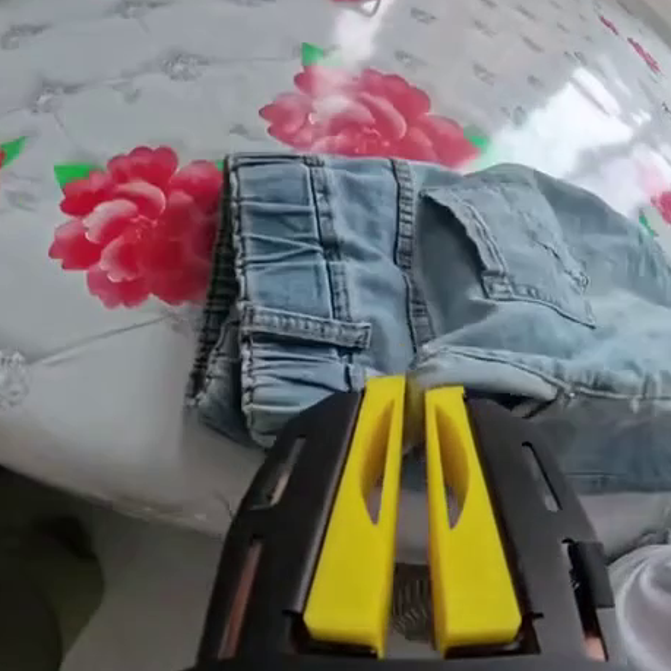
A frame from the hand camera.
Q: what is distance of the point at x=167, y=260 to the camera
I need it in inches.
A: About 10 inches.
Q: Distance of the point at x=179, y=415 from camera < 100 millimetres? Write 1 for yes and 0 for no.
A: 0
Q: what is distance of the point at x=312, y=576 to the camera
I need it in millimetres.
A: About 66 millimetres.
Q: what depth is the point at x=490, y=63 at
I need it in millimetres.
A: About 445 millimetres.
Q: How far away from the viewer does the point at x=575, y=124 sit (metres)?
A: About 0.47 metres.
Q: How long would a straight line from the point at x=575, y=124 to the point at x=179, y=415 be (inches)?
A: About 23 inches.
